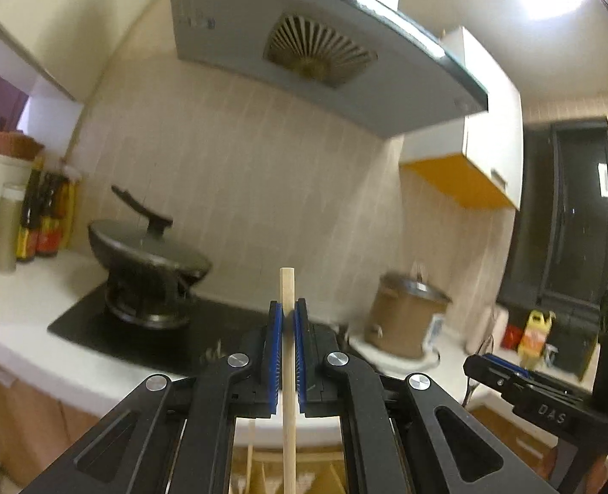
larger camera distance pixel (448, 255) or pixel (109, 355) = pixel (448, 255)
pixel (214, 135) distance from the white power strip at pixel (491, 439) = no white power strip in view
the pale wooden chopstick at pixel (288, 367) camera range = 0.12 meters
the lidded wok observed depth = 0.41 meters
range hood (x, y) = (311, 47)
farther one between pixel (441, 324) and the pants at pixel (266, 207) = not in frame
